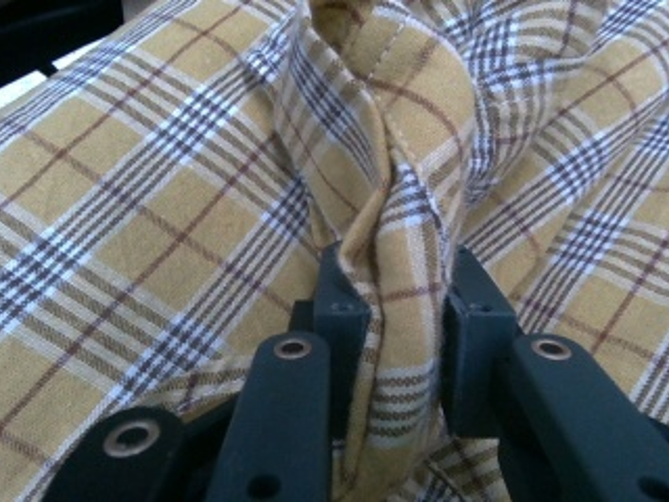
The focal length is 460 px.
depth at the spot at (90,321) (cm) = 10.3
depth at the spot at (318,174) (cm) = 10.5
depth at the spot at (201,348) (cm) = 10.4
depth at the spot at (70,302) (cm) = 10.4
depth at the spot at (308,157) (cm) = 10.7
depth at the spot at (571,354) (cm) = 6.8
